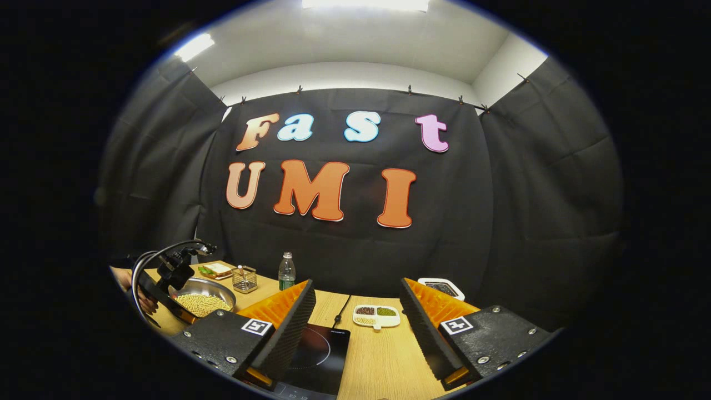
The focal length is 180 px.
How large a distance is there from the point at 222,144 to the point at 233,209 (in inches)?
18.96

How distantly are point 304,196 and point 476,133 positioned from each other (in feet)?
3.130

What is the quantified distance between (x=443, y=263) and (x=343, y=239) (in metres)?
0.460

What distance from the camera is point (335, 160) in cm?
72.0

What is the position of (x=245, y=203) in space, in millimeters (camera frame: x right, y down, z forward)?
(-539, -2, 743)

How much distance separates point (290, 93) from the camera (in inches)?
33.82

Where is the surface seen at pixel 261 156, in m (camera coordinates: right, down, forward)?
(-0.465, -0.262, 0.760)

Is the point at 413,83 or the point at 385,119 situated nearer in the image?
the point at 385,119

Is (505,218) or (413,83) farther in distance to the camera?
(413,83)

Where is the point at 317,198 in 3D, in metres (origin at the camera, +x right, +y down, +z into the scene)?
(-0.160, -0.027, 0.716)

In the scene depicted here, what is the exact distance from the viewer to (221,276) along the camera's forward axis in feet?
1.808

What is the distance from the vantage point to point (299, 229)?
717mm

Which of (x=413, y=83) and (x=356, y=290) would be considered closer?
(x=356, y=290)

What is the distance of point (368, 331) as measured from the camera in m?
0.384

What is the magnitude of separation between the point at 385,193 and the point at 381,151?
201mm

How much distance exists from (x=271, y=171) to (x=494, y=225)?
1108 millimetres

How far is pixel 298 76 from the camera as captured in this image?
142.0 centimetres

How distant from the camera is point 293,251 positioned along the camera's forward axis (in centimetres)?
71.6

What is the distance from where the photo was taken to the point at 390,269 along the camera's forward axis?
0.690m

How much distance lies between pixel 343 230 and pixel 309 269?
10.19 inches

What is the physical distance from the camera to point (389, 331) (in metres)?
0.377
